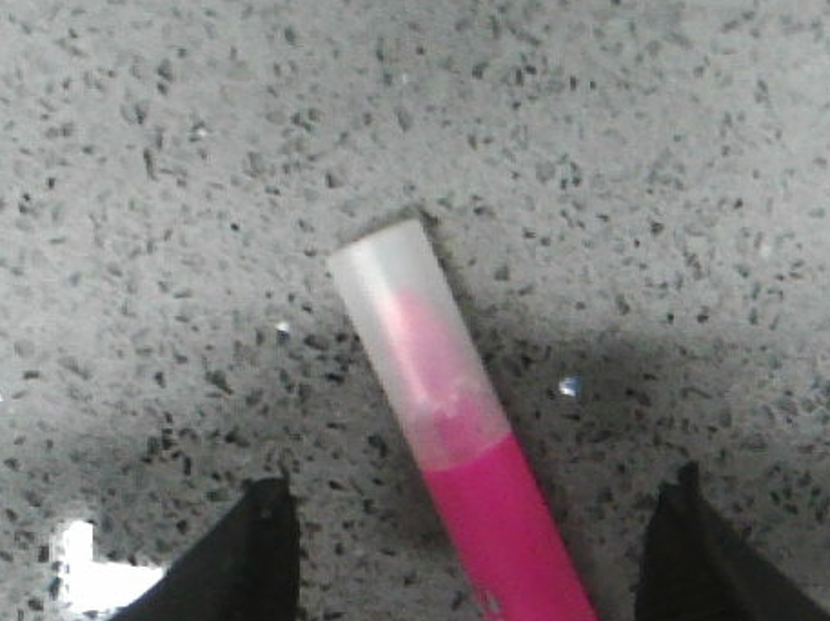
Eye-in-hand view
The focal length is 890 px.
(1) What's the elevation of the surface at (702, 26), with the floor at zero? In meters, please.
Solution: 0.000 m
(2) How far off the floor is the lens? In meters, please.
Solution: 0.141 m
